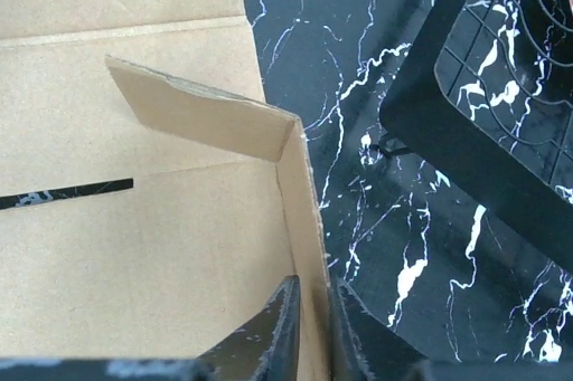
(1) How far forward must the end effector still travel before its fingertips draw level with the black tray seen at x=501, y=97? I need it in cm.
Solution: about 18.9cm
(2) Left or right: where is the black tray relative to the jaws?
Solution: right
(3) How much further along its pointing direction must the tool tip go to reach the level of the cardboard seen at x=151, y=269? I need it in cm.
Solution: about 2.2cm
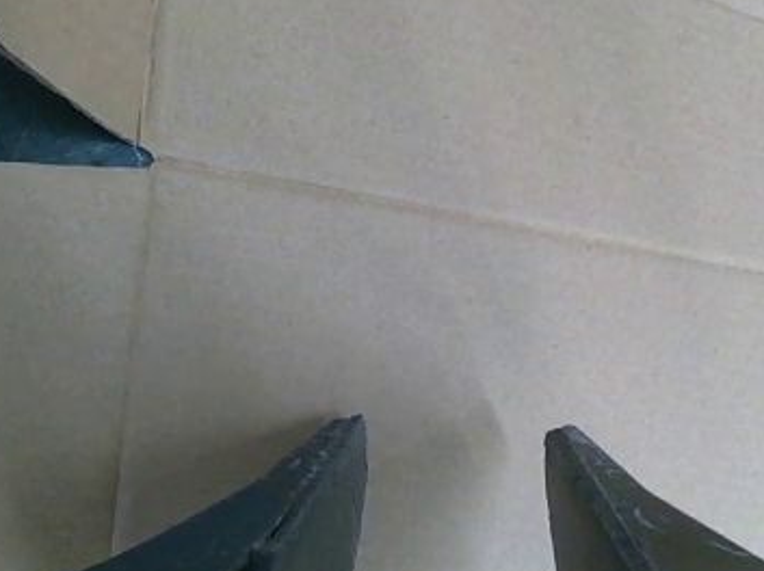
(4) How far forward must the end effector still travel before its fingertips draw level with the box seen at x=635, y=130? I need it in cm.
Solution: about 6.8cm
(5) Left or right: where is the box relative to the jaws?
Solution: right
